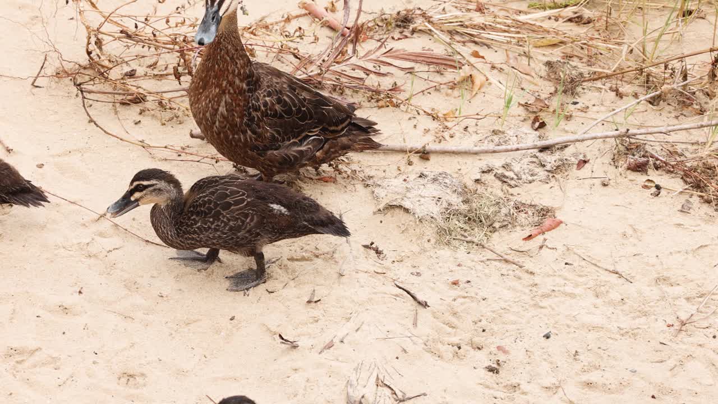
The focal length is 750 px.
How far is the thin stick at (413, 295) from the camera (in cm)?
493.4
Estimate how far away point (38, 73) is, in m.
6.359
